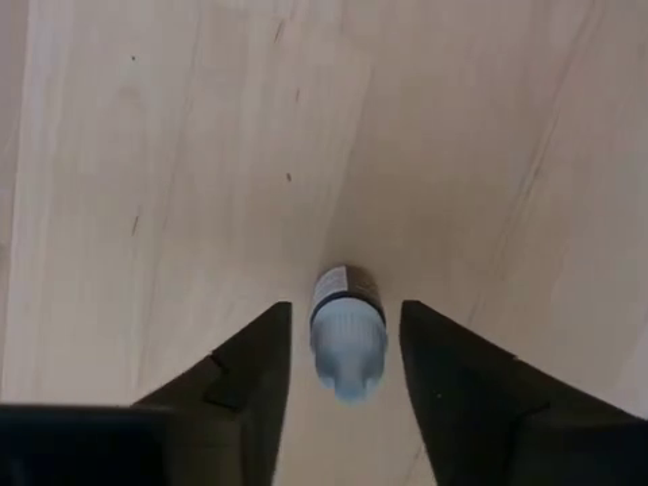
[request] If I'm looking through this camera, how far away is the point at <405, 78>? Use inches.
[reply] 4.6
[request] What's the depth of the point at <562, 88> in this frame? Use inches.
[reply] 4.6
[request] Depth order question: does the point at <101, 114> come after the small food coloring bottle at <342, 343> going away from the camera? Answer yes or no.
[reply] Yes
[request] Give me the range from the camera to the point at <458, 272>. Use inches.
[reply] 5.0
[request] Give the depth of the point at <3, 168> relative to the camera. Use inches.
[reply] 4.7
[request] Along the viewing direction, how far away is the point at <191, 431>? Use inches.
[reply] 1.8
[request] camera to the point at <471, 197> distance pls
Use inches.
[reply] 4.8
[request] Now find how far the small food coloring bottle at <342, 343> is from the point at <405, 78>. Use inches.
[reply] 2.8
